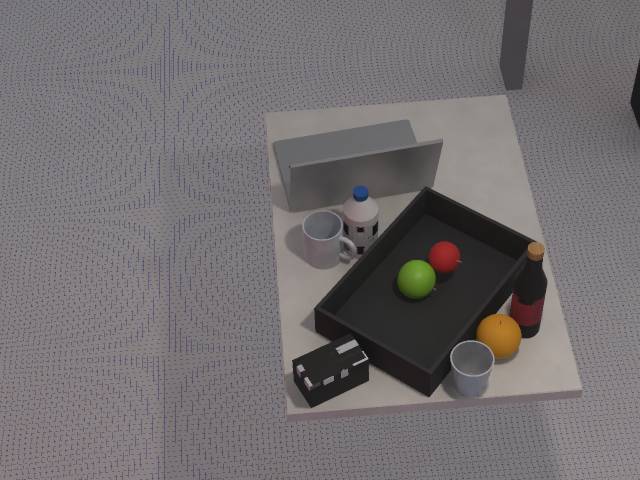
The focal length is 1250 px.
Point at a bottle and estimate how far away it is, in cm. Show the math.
Position in the image: (529, 292)
Edge pixels: (513, 287), (545, 293)
Span in the image = sqrt((545 - 513)^2 + (293 - 287)^2) = 33 px
Actual span: about 5.9 cm
Depth = focal length * actual span / span in the image = 1250 * 5.9 / 33 = 223.5 cm
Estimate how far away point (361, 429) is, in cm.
313.7
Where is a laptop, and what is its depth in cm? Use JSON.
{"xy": [356, 168], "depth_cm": 247.7}
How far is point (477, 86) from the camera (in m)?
3.943
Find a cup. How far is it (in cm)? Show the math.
Position in the image: (471, 367)
Edge pixels: (458, 393), (478, 342)
Span in the image = sqrt((478 - 458)^2 + (393 - 342)^2) = 55 px
Actual span: about 10.1 cm
Depth = focal length * actual span / span in the image = 1250 * 10.1 / 55 = 229.5 cm
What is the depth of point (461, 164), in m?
2.673
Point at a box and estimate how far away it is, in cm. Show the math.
Position in the image: (330, 370)
Edge pixels: (297, 386), (364, 354)
Span in the image = sqrt((364 - 297)^2 + (386 - 354)^2) = 74 px
Actual span: about 13.5 cm
Depth = focal length * actual span / span in the image = 1250 * 13.5 / 74 = 228.0 cm
